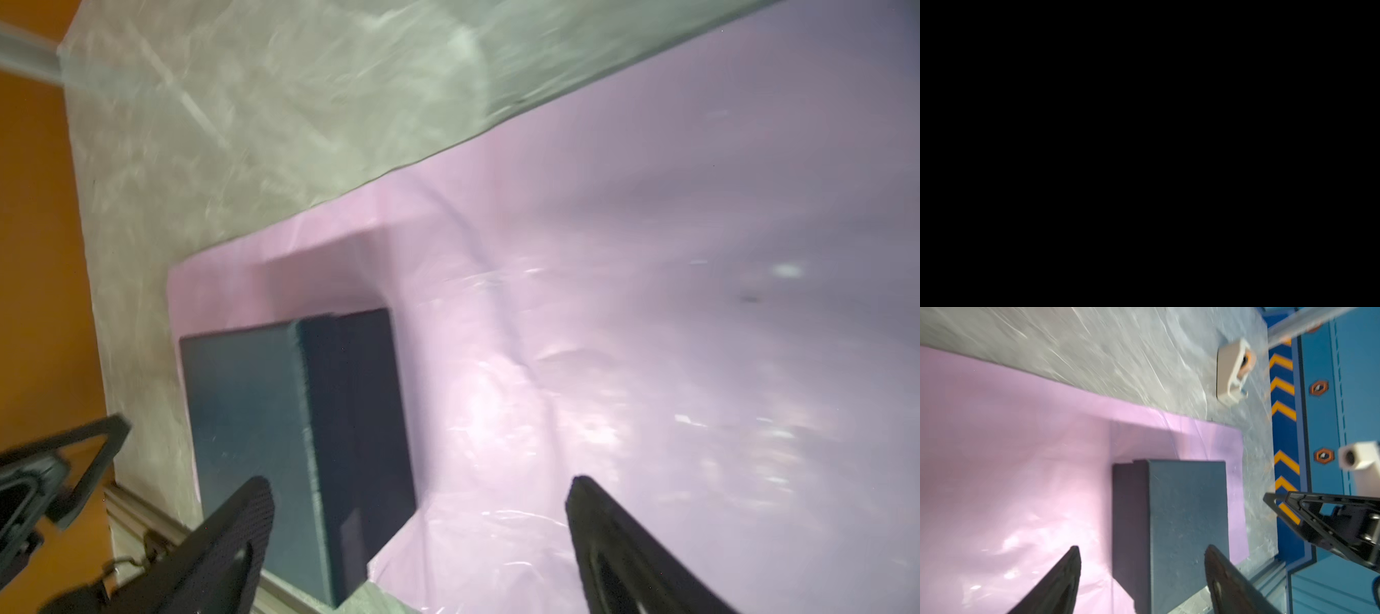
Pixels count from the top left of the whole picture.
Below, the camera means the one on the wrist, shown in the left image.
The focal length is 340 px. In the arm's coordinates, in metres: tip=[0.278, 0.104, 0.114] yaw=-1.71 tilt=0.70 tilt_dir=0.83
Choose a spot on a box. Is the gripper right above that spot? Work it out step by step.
Box: pixel (247, 415)
Where the gripper would land: (528, 384)
Error right in the image ~ -0.131 m
Error up in the image ~ -0.020 m
Image right, in the arm's axes = (cos(yaw), sin(yaw)) = (cos(-1.71), sin(-1.71)) = (-0.139, -0.990)
Image up, in the arm's axes = (-sin(yaw), cos(yaw)) = (0.990, -0.139)
Move = error right * image right + error up * image up = -0.131 * (-0.139, -0.990) + (-0.020) * (0.990, -0.139) = (-0.002, 0.132) m
New position = tip + move = (0.278, 0.104) + (-0.002, 0.132) = (0.276, 0.236) m
Distance to move = sqrt((-0.002)**2 + 0.132**2) = 0.132 m
Lined up (within 0.02 m)? 0.132 >= 0.02, so no
